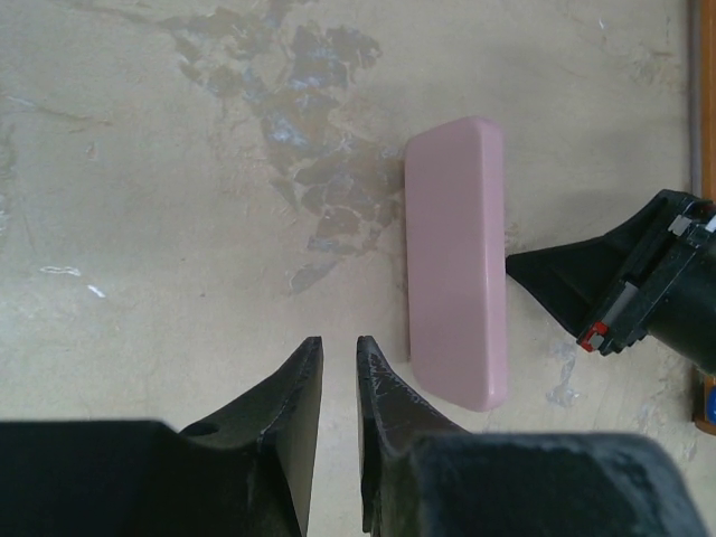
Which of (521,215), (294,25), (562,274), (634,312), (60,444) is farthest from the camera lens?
(521,215)

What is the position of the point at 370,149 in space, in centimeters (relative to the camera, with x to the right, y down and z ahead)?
(0.5, -8.2, 28.9)

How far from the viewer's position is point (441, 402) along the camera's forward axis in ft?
1.048

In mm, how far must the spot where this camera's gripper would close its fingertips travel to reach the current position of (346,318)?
139

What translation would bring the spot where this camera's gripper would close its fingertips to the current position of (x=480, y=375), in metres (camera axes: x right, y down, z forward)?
(0.071, 0.030, 0.085)

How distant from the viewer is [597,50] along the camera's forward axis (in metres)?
0.368

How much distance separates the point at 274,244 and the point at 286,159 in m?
0.053

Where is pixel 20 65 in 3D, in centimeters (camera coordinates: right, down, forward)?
(-16.9, -10.2, 21.2)

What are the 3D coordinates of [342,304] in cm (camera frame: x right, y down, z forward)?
(-1.4, 2.1, 28.6)

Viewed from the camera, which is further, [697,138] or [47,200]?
[697,138]

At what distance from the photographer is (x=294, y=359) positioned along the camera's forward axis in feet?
0.386

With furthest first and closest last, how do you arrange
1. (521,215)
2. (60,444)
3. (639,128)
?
(639,128) > (521,215) > (60,444)

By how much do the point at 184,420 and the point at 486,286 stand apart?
0.612 feet

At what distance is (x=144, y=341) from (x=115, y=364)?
0.018 metres

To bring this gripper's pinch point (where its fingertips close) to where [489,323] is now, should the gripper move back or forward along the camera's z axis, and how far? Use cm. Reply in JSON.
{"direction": "forward", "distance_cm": 8.1}

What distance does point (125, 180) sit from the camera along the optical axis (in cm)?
23.3

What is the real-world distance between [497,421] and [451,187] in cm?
20.1

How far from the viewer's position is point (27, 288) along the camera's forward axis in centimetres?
21.7

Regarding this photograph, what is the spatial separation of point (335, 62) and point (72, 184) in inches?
6.62

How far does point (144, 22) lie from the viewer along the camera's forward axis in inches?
9.16

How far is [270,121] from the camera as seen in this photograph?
0.262 metres

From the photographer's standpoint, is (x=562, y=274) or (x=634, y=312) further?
(x=562, y=274)

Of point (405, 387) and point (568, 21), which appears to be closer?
point (405, 387)

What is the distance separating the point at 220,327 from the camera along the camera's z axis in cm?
25.6

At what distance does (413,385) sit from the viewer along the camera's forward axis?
311 mm

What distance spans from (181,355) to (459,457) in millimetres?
246

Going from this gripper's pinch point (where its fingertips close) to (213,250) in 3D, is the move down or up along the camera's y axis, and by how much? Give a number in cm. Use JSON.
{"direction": "up", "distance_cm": 3.8}
